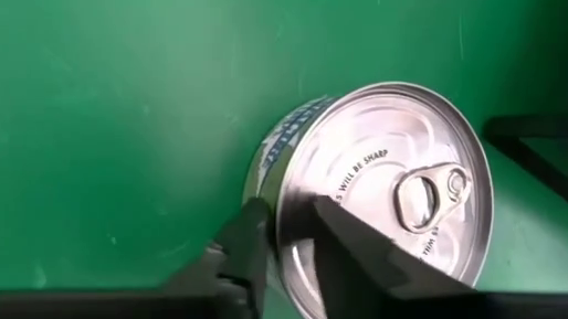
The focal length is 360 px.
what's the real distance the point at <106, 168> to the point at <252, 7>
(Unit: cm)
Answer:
6.5 centimetres
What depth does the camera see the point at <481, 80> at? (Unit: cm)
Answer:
15.6 centimetres
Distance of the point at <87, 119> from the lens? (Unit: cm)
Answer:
9.4 centimetres
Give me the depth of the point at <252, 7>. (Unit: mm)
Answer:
111 millimetres
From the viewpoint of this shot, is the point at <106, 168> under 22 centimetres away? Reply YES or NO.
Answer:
YES
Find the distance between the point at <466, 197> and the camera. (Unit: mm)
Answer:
122 millimetres
